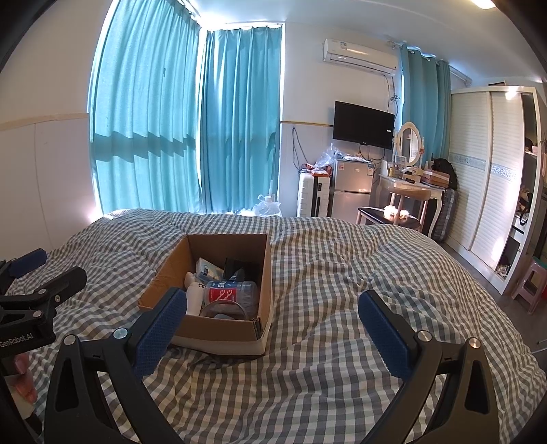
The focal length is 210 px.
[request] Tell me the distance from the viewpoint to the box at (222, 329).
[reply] ~24 centimeters
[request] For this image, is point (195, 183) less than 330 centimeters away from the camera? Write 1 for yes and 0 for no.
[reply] 1
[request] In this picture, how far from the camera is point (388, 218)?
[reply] ~156 centimeters
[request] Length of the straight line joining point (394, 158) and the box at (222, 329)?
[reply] ~250 centimeters
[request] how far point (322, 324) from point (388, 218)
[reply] ~154 centimeters
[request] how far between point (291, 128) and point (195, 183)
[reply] ~124 centimeters
